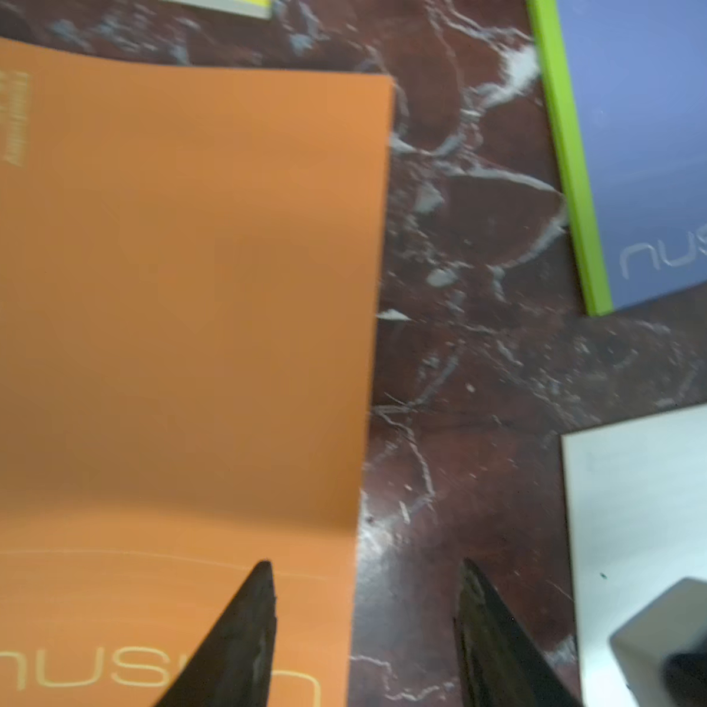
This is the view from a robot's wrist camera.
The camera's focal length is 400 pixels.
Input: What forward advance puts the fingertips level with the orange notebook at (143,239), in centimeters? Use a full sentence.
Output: The axial distance from the jaws to the orange notebook at (143,239) is 7.4 centimeters.
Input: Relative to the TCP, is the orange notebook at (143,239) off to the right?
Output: no
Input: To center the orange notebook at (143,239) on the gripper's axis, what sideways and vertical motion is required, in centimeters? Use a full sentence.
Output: In the gripper frame, pointing the fingers straight at the orange notebook at (143,239) calls for a shift of 7.4 centimeters to the left and 5.9 centimeters up.
